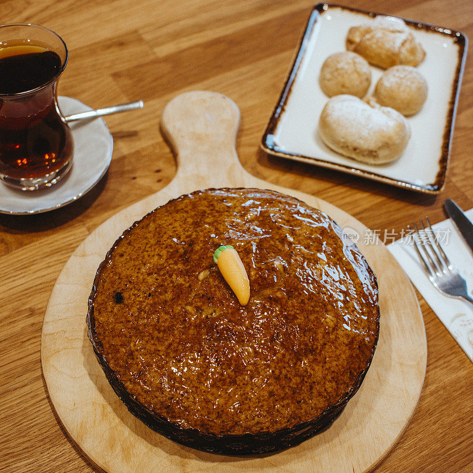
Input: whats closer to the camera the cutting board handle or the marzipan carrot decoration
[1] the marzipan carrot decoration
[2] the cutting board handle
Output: 1
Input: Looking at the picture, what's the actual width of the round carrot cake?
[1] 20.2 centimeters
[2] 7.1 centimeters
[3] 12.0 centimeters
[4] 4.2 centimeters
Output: 1
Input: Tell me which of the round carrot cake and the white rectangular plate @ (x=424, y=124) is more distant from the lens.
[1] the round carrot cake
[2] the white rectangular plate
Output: 2
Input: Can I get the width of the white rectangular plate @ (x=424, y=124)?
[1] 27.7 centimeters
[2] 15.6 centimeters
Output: 2
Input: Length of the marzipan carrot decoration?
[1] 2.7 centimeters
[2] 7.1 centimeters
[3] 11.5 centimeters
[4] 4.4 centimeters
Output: 4
